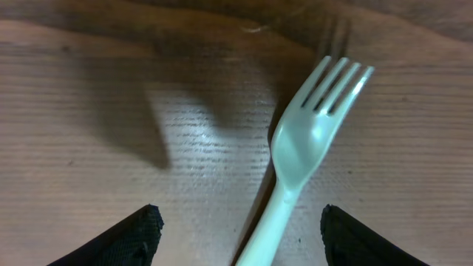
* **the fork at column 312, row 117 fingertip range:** 5.1 cm
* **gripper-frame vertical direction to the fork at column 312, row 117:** up
